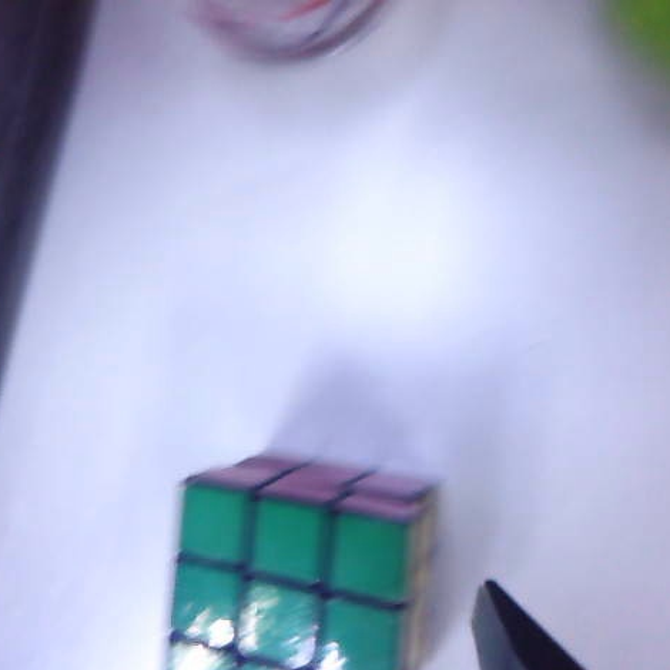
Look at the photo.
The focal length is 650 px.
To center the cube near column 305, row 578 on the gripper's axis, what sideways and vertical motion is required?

The alignment correction needed for the cube near column 305, row 578 in the gripper frame is 1.3 cm to the right and 4.6 cm down.

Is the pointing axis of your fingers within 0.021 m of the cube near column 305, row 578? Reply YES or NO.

NO

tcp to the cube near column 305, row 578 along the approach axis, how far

For the fingertips to be even with the cube near column 305, row 578, the arm must advance 3.9 cm.

